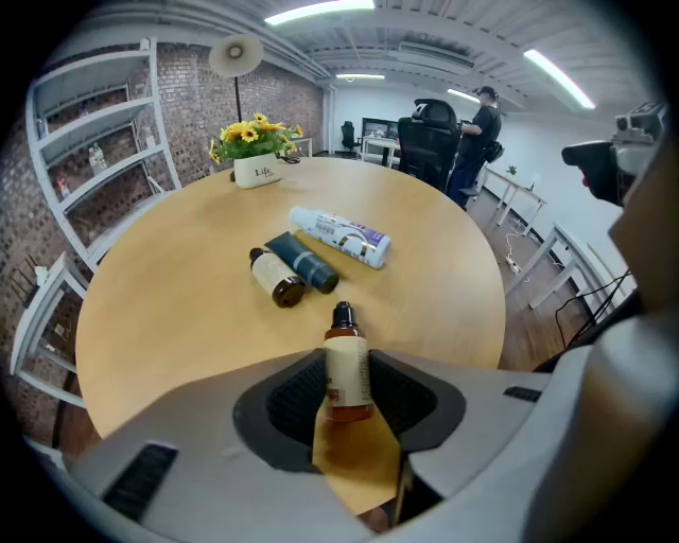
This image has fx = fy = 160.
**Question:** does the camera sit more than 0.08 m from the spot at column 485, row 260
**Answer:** Yes

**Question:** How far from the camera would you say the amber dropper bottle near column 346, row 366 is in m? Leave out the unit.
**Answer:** 0.094

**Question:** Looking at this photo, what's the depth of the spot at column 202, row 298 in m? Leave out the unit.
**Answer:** 0.141

